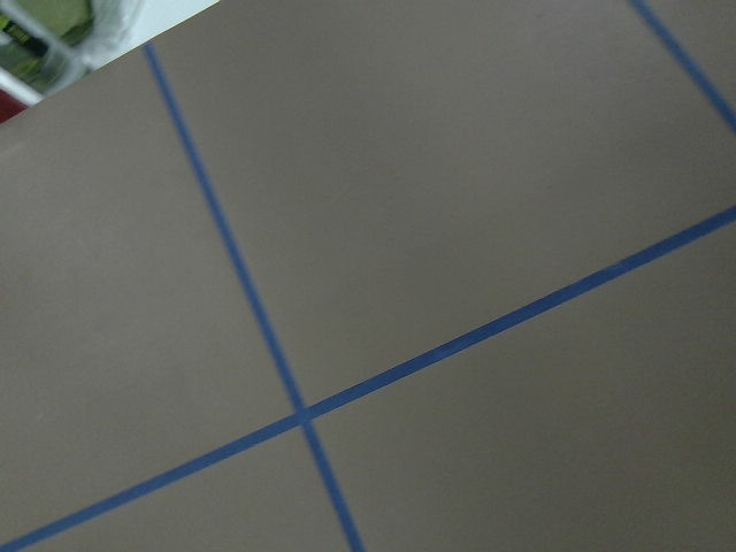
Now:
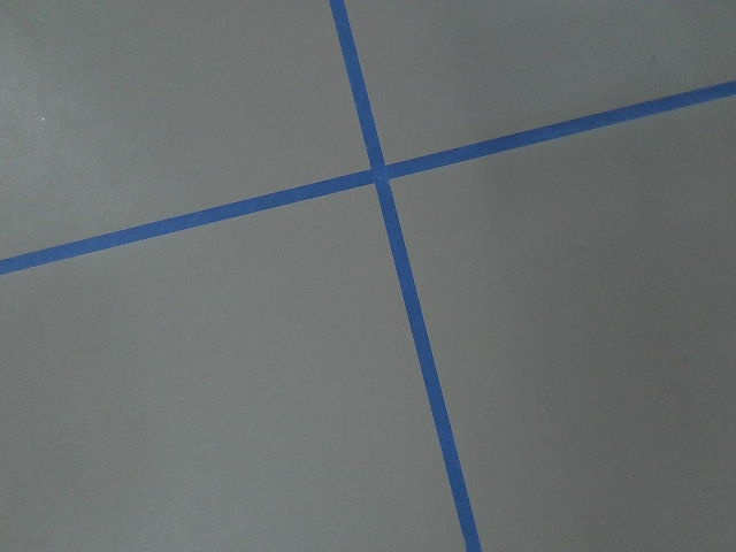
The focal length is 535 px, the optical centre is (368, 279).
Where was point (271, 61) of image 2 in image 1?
[204, 335]
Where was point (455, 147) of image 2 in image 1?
[361, 381]
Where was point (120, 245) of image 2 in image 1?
[103, 514]
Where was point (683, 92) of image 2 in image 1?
[554, 292]
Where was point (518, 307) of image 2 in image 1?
[442, 524]
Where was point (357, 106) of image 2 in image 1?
[275, 360]
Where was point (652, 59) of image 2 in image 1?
[519, 268]
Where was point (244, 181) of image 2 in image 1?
[193, 441]
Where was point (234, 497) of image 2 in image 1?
out of view
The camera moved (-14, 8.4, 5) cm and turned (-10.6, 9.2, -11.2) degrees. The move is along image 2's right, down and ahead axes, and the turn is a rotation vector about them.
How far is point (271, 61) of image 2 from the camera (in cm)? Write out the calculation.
In image 1: (204, 335)
Lens distortion: small
With the camera's turn undone = (204, 335) rotated by (10.6, -9.2, 11.2) degrees = (105, 192)
Disparity in x = 105 − 271 = -166 px
Pixels from centre = 105 − 368 = -263 px
Depth = (focal length × move right − pixels from centre × move ahead) ÷ disparity = (535 × (-14) − (-263) × 5) ÷ (-166) = (-7490 − (-1315)) ÷ (-166) = -6175 ÷ (-166) = 37.2 cm
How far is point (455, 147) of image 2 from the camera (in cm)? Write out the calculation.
In image 1: (361, 381)
Lens distortion: small
With the camera's turn undone = (361, 381) rotated by (10.6, -9.2, 11.2) degrees = (265, 270)
Disparity in x = 265 − 455 = -190 px
Pixels from centre = 265 − 368 = -103 px
Depth = (focal length × move right − pixels from centre × move ahead) ÷ disparity = (535 × (-14) − (-103) × 5) ÷ (-190) = (-7490 − (-515)) ÷ (-190) = -6975 ÷ (-190) = 36.7 cm
